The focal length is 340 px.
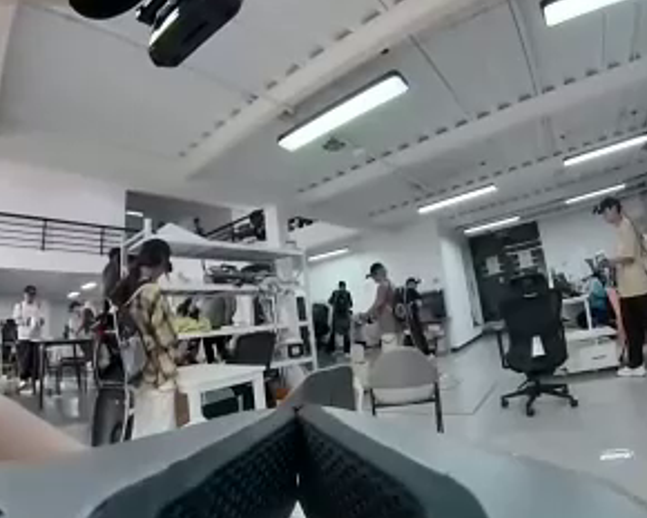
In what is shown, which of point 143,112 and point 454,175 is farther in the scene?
point 454,175

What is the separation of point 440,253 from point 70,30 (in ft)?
16.119

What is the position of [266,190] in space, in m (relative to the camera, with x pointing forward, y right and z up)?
(4.531, -0.785, 0.944)

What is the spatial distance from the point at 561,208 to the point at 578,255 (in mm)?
807

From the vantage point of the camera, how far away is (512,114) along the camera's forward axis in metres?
3.246

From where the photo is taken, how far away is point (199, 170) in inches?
136.31

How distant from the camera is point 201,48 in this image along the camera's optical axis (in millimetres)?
2037

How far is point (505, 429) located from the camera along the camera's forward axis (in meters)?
2.320

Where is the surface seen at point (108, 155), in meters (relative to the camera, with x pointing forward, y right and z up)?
(3.155, -2.353, 1.124)

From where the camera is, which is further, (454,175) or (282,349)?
(454,175)

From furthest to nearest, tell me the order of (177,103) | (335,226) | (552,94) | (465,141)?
1. (335,226)
2. (465,141)
3. (552,94)
4. (177,103)

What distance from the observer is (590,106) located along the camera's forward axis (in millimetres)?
3255

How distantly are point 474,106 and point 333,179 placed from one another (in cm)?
211.0

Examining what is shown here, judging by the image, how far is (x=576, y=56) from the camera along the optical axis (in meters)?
2.433

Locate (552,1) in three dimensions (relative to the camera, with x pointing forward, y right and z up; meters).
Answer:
(1.455, 1.373, 1.482)

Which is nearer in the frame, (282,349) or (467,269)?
(282,349)

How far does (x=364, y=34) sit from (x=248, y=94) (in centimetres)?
113.9

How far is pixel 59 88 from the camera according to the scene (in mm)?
2029

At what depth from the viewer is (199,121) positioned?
9.619 feet

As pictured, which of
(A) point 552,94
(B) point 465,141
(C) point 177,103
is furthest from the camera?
(B) point 465,141

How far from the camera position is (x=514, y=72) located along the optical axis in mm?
2681

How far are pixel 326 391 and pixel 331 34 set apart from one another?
229.7 cm

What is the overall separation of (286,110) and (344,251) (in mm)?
2893
